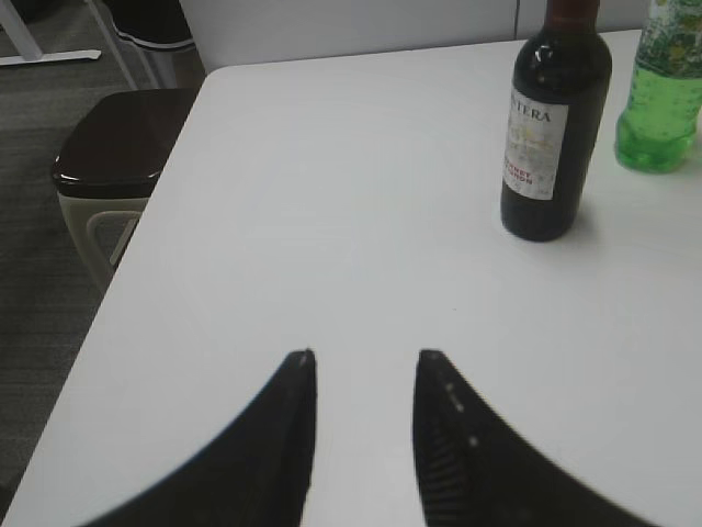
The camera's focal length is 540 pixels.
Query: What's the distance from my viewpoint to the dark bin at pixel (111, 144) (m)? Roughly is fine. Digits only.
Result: 1.00
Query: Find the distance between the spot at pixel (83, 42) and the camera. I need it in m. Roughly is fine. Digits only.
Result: 2.33
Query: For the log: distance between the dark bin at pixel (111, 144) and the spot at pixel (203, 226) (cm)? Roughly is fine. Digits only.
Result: 59
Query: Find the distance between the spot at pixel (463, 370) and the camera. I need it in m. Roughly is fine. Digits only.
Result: 0.39
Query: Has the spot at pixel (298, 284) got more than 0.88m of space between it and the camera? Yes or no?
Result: no
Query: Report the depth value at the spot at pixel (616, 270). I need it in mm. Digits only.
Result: 431
